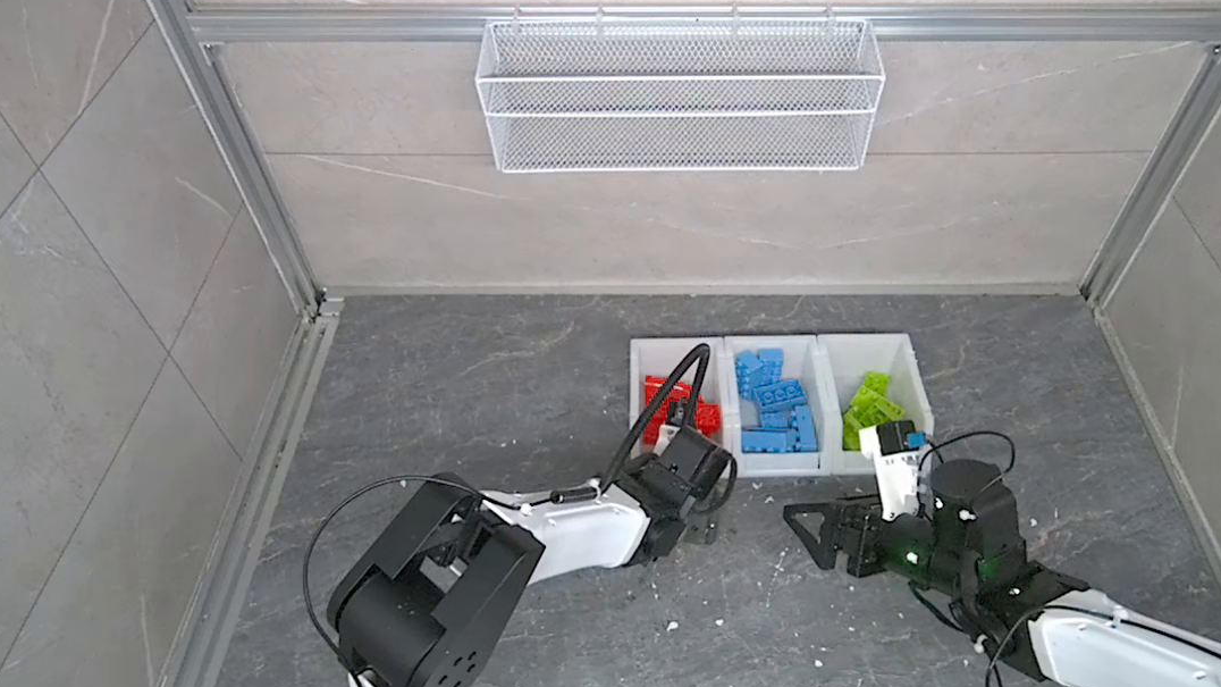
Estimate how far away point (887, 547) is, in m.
0.770
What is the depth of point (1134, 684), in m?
0.552
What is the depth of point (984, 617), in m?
0.666
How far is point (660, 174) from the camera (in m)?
1.118
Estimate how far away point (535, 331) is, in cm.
118.9
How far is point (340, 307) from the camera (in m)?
1.232
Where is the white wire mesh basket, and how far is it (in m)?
(734, 75), 0.939 m
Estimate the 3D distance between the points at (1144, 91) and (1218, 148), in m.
0.114
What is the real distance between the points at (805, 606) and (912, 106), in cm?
62.5
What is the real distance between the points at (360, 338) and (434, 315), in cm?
10.8
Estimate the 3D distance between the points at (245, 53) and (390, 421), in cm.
47.7
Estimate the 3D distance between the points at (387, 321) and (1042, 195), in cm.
94.5
